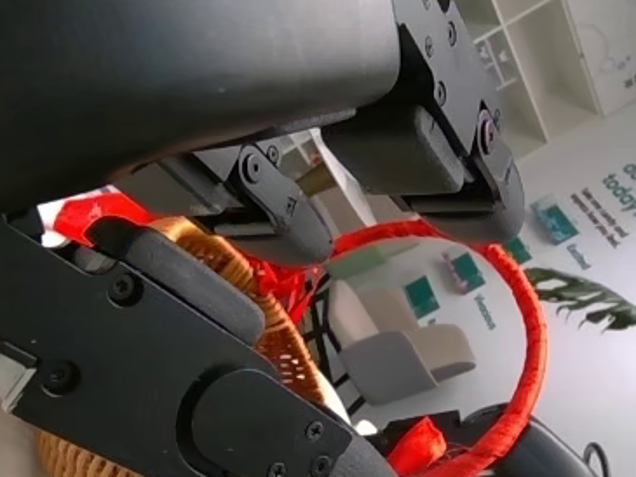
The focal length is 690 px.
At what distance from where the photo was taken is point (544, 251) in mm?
3517

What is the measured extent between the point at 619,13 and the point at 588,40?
21.3 centimetres

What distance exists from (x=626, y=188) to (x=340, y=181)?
1577 mm

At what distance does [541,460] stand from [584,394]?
279.2 centimetres

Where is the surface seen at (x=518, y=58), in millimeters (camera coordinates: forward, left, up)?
(3860, -1135, 1022)

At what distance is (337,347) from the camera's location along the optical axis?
2969mm

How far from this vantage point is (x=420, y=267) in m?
3.979

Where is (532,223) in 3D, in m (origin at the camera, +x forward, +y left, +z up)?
(3.708, -1.178, 0.083)

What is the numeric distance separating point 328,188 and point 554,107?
6.273 ft

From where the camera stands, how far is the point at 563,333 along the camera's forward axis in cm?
311.2

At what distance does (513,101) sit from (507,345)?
1.633 m

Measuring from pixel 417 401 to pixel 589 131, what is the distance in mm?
1916

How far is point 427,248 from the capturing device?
13.310 ft

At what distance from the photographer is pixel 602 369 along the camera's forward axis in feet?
9.421

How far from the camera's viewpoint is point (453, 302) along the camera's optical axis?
3646mm

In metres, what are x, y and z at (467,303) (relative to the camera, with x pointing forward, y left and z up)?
(3.586, -0.794, -0.346)

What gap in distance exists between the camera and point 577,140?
3.962 meters

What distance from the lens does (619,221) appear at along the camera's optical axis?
11.036 feet
